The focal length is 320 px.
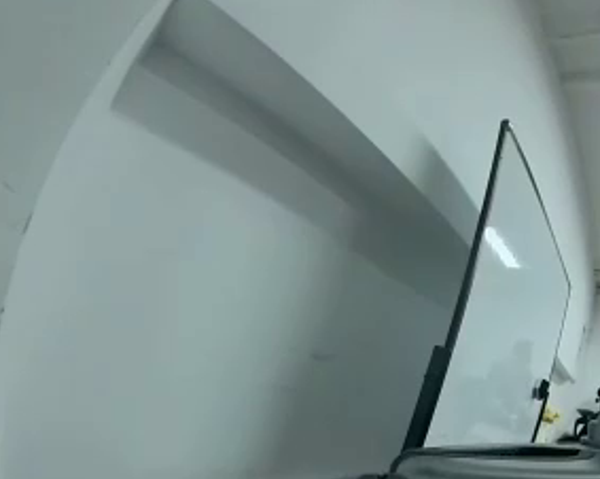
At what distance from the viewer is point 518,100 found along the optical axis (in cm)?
108.5

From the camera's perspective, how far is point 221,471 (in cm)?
55.2

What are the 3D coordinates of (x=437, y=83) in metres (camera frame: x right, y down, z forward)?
(0.314, -0.398, 0.735)

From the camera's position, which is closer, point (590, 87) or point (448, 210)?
point (448, 210)

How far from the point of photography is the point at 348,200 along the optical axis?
29.35 inches

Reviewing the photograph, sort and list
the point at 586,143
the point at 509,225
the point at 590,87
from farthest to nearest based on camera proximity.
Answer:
1. the point at 586,143
2. the point at 590,87
3. the point at 509,225

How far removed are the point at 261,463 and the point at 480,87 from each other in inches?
46.78

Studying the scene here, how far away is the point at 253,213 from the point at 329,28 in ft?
1.14

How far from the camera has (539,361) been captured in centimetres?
88.9

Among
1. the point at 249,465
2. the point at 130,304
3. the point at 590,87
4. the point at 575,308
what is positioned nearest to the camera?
the point at 130,304

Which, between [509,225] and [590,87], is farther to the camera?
[590,87]

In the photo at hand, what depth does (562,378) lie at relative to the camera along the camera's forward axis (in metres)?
2.17

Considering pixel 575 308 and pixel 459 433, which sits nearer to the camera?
pixel 459 433

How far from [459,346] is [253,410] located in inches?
17.23

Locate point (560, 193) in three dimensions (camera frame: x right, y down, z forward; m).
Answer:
(1.491, -0.357, 1.531)

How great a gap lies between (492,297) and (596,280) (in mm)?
3623

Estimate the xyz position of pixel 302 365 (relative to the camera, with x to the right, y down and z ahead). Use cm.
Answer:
(-0.3, 27.3, 67.0)

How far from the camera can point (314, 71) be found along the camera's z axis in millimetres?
515

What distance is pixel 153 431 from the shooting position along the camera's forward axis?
495mm

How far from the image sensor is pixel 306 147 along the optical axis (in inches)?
26.79

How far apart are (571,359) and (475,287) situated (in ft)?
9.17

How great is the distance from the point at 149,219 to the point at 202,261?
0.11 meters

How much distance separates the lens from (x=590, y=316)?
2619mm
